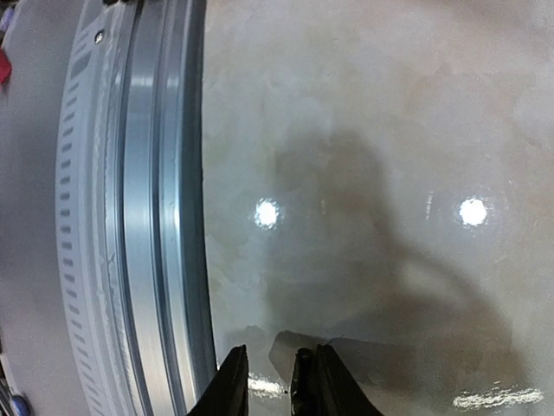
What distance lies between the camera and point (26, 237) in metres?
0.203

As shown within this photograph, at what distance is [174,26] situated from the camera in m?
0.125

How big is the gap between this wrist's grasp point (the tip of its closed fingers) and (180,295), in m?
0.054

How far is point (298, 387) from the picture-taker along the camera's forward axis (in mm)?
93

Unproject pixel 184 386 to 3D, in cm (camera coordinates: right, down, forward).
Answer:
(-4.6, 8.8, 12.2)

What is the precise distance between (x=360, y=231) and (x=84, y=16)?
258mm

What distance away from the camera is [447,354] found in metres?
0.078

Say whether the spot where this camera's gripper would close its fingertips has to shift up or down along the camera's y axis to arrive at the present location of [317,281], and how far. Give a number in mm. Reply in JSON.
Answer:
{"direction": "up", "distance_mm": 28}

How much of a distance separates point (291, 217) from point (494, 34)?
0.099 metres

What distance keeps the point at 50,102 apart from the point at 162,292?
190mm

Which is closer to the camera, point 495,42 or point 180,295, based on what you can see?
point 495,42

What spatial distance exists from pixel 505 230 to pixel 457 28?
6.9cm

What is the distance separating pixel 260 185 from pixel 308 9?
0.235ft

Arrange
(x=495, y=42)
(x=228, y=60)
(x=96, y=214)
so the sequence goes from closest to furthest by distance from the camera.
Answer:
(x=495, y=42) < (x=228, y=60) < (x=96, y=214)

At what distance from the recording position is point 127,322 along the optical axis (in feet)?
0.452

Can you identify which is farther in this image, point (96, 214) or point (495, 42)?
point (96, 214)

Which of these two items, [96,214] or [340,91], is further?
[96,214]

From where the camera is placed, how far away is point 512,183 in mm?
71

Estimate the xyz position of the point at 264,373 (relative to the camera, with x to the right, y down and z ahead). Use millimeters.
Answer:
(-6, 67, 105)

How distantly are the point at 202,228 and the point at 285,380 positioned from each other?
2.72 inches

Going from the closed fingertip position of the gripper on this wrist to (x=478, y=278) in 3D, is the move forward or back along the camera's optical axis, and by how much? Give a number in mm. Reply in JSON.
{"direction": "back", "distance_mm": 17}

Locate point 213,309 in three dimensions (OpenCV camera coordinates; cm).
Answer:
(-2.7, 4.2, 11.4)

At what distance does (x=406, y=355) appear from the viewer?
0.084 metres

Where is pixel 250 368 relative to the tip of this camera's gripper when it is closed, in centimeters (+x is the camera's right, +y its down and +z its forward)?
(-1.3, 1.3, 1.4)

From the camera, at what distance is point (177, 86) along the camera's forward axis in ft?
0.401

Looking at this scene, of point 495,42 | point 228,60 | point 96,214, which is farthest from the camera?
point 96,214

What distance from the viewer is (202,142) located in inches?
4.57
